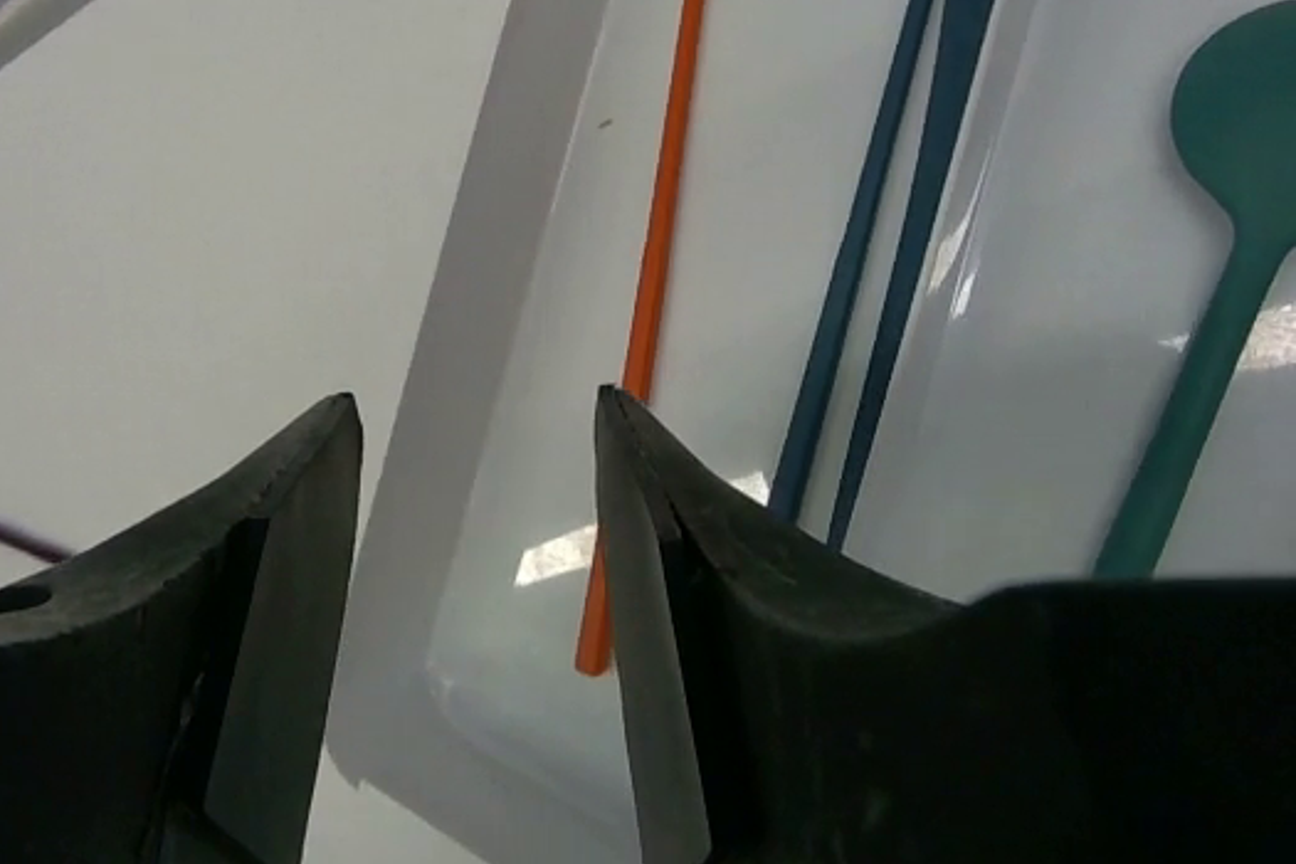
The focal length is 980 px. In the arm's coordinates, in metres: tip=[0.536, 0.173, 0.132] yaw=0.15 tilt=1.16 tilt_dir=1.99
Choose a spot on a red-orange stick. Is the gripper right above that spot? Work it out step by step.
Red-orange stick: at (667, 176)
Going straight down, the gripper lands at: (705, 440)
Gap right in the picture ≈ -0.003 m
Gap up in the picture ≈ 0.064 m
Picture right, in the arm's axes = (cos(yaw), sin(yaw)) = (cos(0.15), sin(0.15)) = (0.989, 0.149)
Picture up, in the arm's axes = (-sin(yaw), cos(yaw)) = (-0.149, 0.989)
Move = gap right * picture right + gap up * picture up = -0.003 * (0.989, 0.149) + 0.064 * (-0.149, 0.989) = (-0.013, 0.063) m
New position = tip + move = (0.536, 0.173) + (-0.013, 0.063) = (0.523, 0.236) m
Length of the move = sqrt((-0.013)^2 + 0.063^2) = 0.064 m
Lined up (within 0.02 m)? 0.064 >= 0.02, so no
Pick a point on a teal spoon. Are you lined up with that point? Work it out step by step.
Teal spoon: at (1233, 109)
Going straight down, the gripper lands at: (705, 440)
Gap right in the picture ≈ 0.108 m
Gap up in the picture ≈ 0.054 m
Picture right, in the arm's axes = (cos(yaw), sin(yaw)) = (cos(0.15), sin(0.15)) = (0.989, 0.149)
Picture up, in the arm's axes = (-sin(yaw), cos(yaw)) = (-0.149, 0.989)
Move = gap right * picture right + gap up * picture up = 0.108 * (0.989, 0.149) + 0.054 * (-0.149, 0.989) = (0.099, 0.069) m
New position = tip + move = (0.536, 0.173) + (0.099, 0.069) = (0.635, 0.242) m
Length of the move = sqrt(0.099^2 + 0.069^2) = 0.121 m
Lined up (within 0.02 m)? 0.121 >= 0.02, so no
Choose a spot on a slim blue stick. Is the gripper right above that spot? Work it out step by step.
Slim blue stick: at (788, 490)
Going straight down, the gripper lands at: (705, 440)
Gap right in the picture ≈ 0.020 m
Gap up in the picture ≈ -0.011 m
Picture right, in the arm's axes = (cos(yaw), sin(yaw)) = (cos(0.15), sin(0.15)) = (0.989, 0.149)
Picture up, in the arm's axes = (-sin(yaw), cos(yaw)) = (-0.149, 0.989)
Move = gap right * picture right + gap up * picture up = 0.020 * (0.989, 0.149) + (-0.011) * (-0.149, 0.989) = (0.021, -0.008) m
New position = tip + move = (0.536, 0.173) + (0.021, -0.008) = (0.557, 0.165) m
Length of the move = sqrt(0.021^2 + (-0.008)^2) = 0.022 m
Lined up (within 0.02 m)? 0.022 >= 0.02, so no
